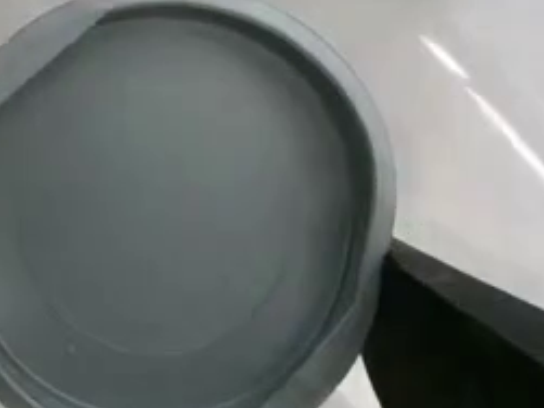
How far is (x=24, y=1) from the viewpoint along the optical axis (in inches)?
11.34

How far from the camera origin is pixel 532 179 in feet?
0.965

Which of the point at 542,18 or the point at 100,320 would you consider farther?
the point at 542,18

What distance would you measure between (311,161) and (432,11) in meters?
0.204

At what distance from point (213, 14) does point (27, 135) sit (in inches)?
1.19

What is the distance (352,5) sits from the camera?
11.25 inches

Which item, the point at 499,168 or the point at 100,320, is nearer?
the point at 100,320

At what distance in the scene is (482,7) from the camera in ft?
0.934

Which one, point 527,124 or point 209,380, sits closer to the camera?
point 209,380

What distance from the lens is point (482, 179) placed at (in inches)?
11.60

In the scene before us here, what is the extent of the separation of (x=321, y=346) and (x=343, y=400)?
220 mm

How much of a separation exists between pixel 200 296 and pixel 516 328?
38 millimetres

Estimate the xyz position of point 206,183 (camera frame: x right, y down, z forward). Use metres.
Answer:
(-0.009, -0.003, 0.097)

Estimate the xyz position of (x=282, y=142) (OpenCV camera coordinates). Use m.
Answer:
(0.001, -0.009, 0.100)

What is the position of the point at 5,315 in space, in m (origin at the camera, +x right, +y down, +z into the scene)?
(-0.035, 0.015, 0.090)

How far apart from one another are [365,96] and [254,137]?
1.6 centimetres

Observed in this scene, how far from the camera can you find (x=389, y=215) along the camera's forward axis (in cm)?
10.1

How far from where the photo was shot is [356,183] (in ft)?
0.336

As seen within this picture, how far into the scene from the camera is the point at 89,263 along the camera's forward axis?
0.309 ft

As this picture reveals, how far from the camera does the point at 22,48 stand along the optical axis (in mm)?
88
